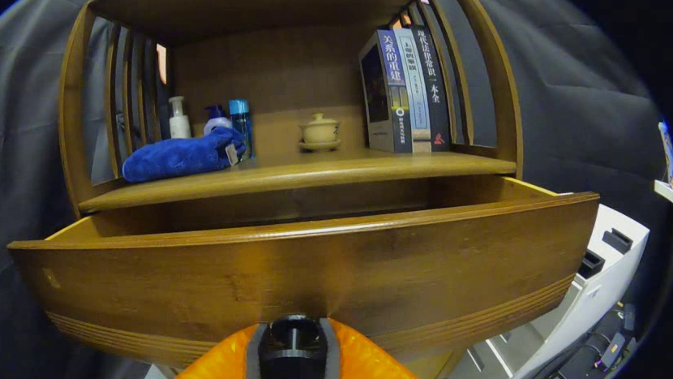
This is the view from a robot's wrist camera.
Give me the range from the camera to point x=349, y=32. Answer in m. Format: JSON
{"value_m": 0.576}

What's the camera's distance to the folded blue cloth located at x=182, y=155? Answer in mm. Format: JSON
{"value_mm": 338}

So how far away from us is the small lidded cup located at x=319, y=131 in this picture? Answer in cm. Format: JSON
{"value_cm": 52.6}

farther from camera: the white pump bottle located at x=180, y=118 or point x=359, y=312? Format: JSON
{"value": "white pump bottle located at x=180, y=118"}

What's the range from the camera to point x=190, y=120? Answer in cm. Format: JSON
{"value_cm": 56.0}

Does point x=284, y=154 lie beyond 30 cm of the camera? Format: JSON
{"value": true}

